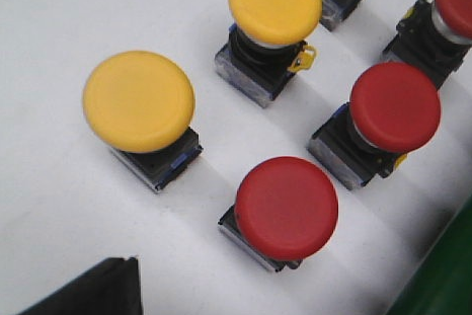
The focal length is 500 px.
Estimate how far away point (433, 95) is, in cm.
20.3
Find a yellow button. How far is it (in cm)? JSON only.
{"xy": [138, 94], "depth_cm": 17.8}
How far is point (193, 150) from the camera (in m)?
0.229
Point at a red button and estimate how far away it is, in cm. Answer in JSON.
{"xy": [287, 199], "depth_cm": 18.0}
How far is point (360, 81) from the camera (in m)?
0.200
